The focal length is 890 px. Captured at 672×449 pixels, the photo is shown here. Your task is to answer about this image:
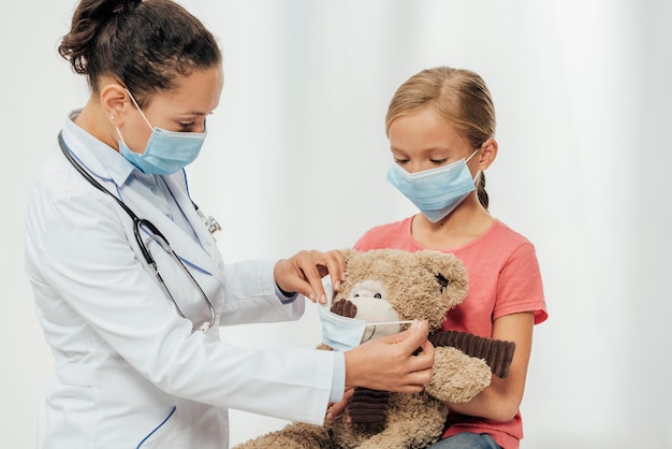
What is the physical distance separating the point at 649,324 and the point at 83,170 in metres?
1.96

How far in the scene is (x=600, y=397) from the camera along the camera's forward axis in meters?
2.87

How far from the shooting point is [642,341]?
2.90m

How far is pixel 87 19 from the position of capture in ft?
5.64

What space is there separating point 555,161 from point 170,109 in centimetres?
158

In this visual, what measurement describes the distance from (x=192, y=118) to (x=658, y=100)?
174 cm

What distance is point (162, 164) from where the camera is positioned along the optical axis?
1823 mm

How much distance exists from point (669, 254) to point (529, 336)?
1251mm

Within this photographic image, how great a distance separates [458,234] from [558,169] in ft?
3.53

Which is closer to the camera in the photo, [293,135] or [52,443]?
[52,443]

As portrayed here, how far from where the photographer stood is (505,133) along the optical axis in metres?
2.96

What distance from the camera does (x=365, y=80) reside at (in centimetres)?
303

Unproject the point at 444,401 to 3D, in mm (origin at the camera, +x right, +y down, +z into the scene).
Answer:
(208, 337, 1708)

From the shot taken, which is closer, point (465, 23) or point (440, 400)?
point (440, 400)

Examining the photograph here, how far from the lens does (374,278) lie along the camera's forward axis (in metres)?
1.70

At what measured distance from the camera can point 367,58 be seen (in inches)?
119

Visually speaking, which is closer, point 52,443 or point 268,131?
point 52,443

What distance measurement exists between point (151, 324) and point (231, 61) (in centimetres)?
171

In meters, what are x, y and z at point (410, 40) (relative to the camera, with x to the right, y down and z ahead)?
(0.25, -0.62, 3.01)

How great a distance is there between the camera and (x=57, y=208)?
166cm

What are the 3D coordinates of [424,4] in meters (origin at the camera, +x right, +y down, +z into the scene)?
(0.30, -0.74, 3.01)
